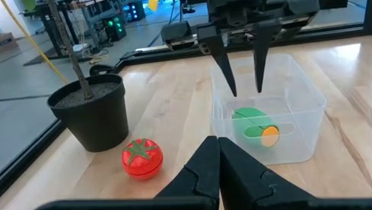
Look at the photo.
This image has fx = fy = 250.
In the photo, the potted plant near x=92, y=112 is found to the left of the gripper.
The straight-line distance between the gripper tips and the red tomato near x=141, y=157 is 23 cm.
